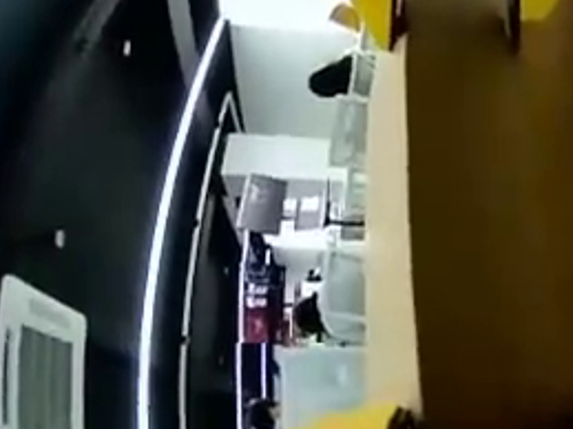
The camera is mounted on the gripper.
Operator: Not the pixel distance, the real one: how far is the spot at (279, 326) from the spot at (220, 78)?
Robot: Around 3.42 meters
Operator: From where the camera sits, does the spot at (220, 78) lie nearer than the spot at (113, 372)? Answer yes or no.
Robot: No
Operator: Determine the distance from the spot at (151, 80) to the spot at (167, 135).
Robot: Around 0.63 meters
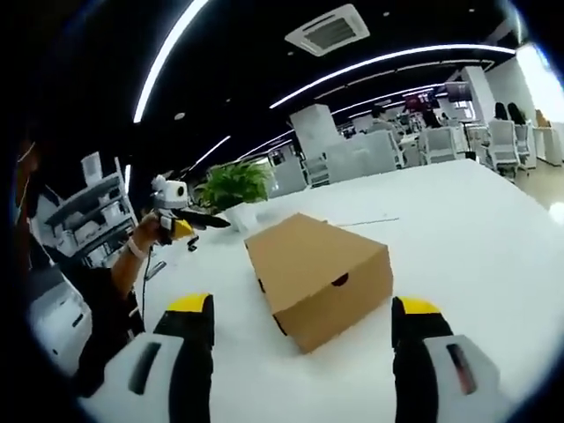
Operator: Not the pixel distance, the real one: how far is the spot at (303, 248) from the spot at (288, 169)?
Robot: Around 1.77 meters
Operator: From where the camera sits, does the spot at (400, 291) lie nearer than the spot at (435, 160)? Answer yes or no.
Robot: Yes
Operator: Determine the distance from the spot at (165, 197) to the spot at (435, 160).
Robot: Around 2.76 meters
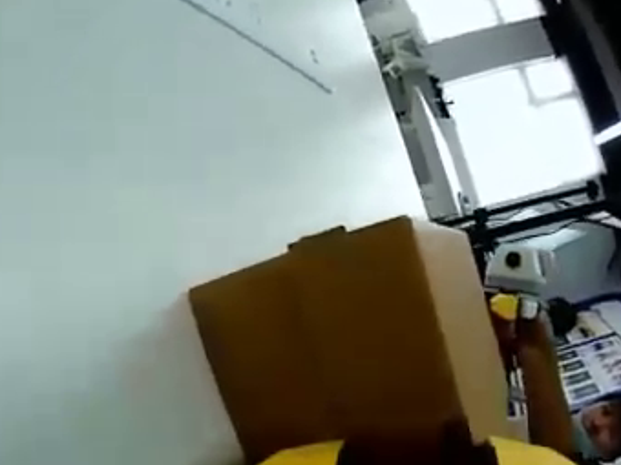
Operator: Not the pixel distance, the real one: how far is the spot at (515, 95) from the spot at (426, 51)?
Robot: Around 1.24 meters
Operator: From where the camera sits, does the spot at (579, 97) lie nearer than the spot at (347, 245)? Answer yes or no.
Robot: No
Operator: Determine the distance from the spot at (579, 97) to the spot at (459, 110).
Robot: Around 1.59 meters
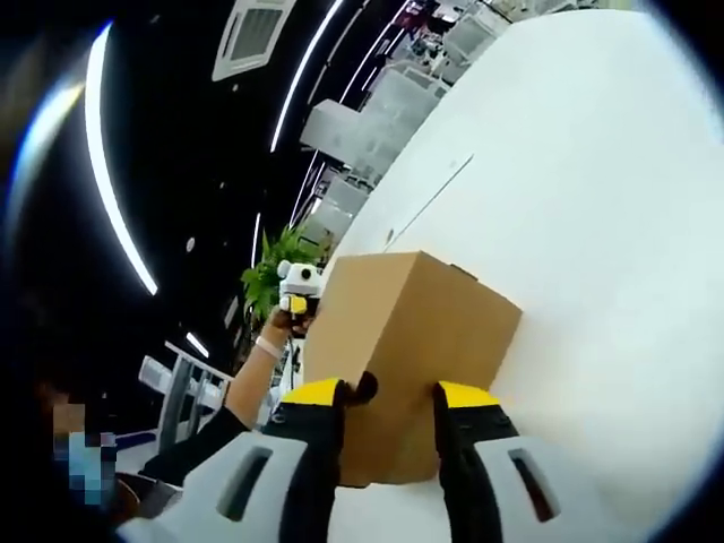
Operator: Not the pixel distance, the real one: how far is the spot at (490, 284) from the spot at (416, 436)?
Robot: Around 0.13 meters
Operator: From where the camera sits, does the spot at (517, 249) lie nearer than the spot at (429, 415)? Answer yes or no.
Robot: No
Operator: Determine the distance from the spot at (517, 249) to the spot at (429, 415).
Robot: Around 0.14 meters
